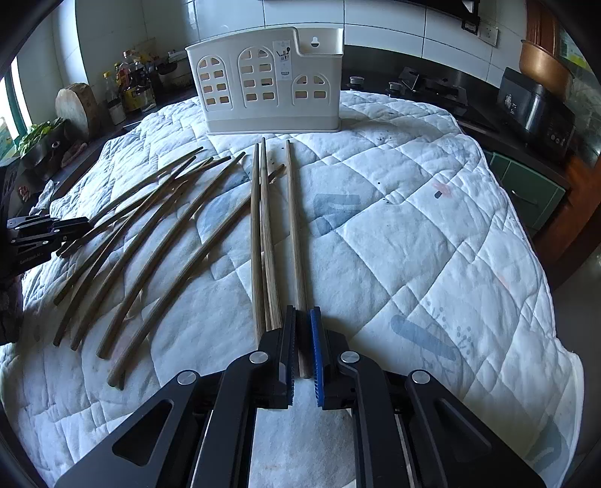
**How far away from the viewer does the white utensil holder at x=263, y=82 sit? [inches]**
Estimated at 8 in.

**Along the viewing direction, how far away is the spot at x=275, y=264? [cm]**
15 cm, roughly.

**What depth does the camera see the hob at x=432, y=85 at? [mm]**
It's 482 mm away.

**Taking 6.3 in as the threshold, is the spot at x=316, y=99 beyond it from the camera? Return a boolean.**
True

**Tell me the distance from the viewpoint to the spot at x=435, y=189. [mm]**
It's 192 mm away.

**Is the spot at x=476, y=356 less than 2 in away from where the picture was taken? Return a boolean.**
False

